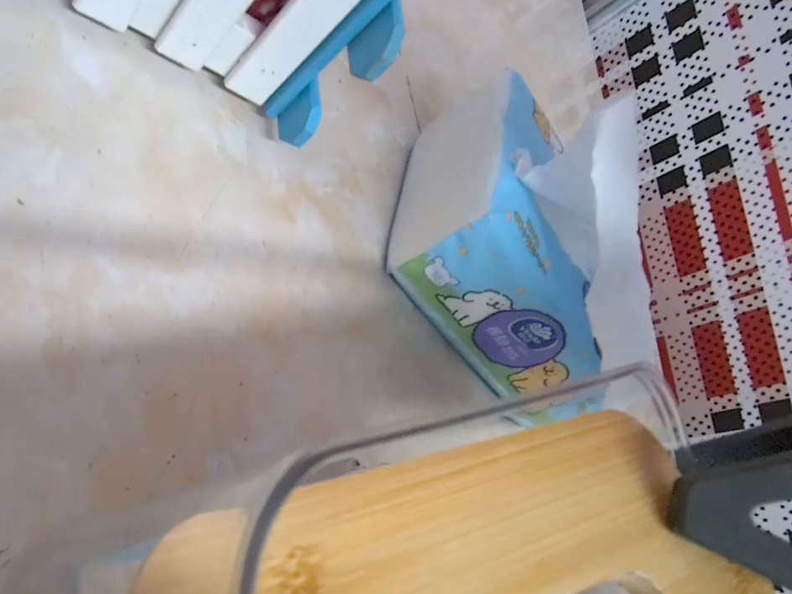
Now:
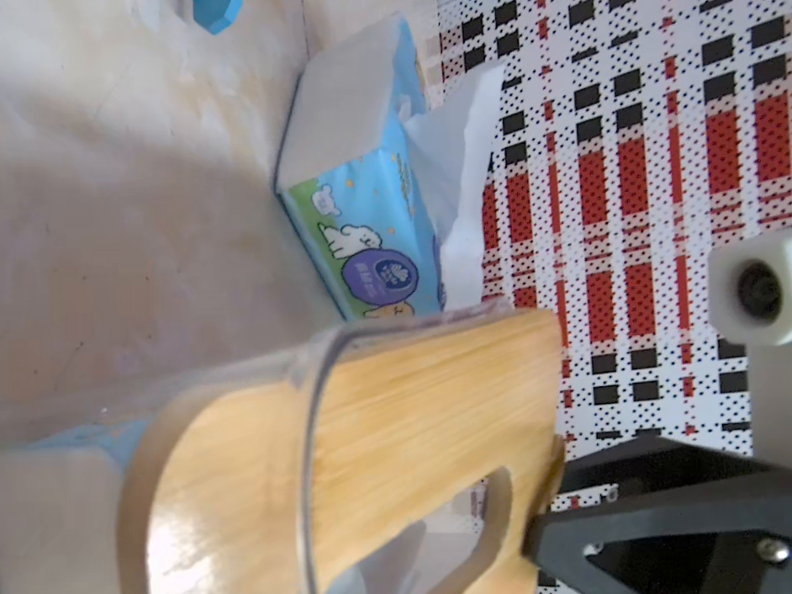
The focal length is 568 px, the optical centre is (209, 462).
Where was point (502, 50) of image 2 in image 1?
[681, 54]
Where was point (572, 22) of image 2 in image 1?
[775, 0]
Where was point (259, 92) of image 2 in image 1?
[361, 180]
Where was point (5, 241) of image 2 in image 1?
[97, 376]
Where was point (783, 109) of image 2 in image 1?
out of view
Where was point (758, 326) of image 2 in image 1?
moved
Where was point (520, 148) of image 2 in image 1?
[721, 153]
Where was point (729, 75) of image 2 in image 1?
out of view
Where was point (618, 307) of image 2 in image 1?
out of view
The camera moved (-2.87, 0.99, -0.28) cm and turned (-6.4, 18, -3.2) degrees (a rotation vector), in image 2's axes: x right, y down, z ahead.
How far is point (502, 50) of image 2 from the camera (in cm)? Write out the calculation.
Same point in image 1: (681, 54)
Lens distortion: small, but non-square pixels can throw off triangulation
Depth: about 62.5 cm
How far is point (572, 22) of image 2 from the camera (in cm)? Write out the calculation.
Same point in image 1: (775, 0)
Lens distortion: small, but non-square pixels can throw off triangulation
Depth: about 58.7 cm
